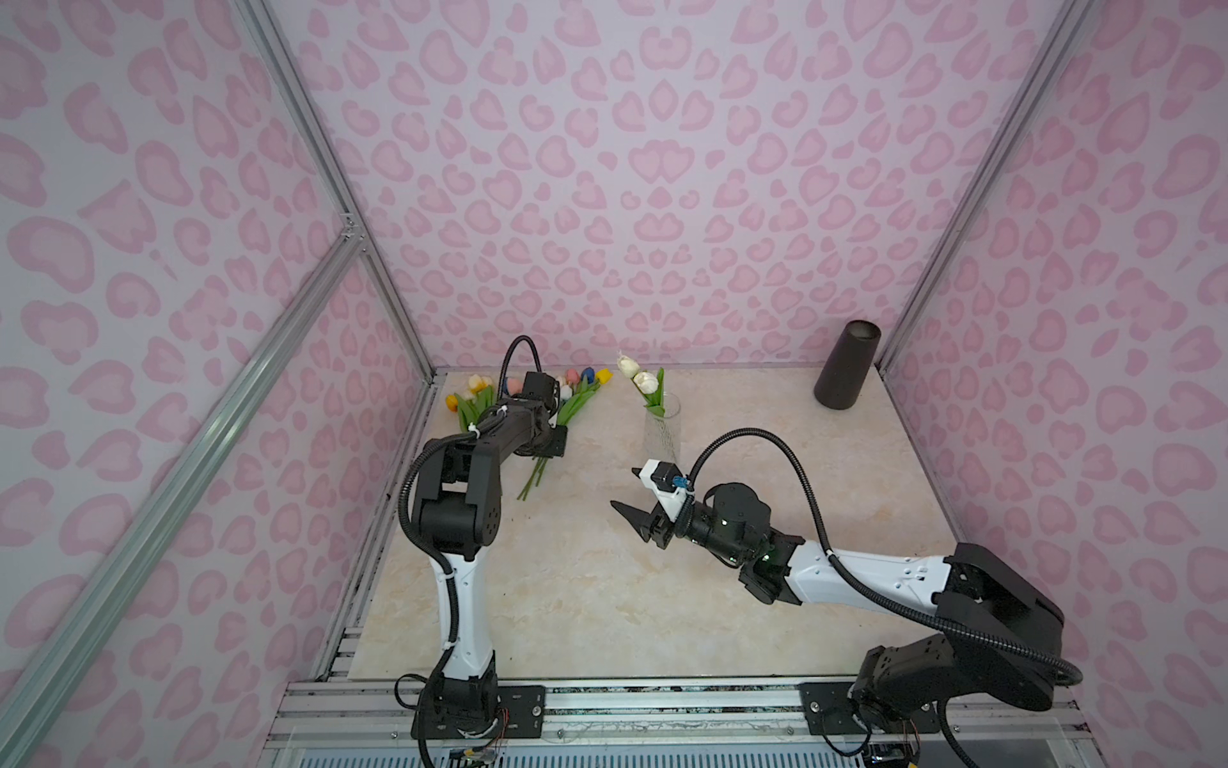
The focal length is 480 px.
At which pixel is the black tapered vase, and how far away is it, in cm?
(842, 378), 110.0 cm
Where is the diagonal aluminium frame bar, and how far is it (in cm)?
(286, 323), 74.6 cm
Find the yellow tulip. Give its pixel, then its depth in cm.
(601, 378), 117.6 cm
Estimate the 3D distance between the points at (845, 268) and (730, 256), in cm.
25.9
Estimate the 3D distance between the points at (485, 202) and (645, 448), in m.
0.578
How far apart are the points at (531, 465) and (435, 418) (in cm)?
28.5
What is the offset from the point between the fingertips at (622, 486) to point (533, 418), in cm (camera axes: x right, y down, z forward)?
-14.5, -10.6, 2.9
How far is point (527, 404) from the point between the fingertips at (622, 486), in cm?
20.4
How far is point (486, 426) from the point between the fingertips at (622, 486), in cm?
22.6
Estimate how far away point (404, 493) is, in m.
0.505
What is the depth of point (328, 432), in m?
0.892
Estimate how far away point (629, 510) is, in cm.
69.9
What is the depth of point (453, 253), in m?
1.012
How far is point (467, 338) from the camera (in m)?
1.189
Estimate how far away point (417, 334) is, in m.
1.164
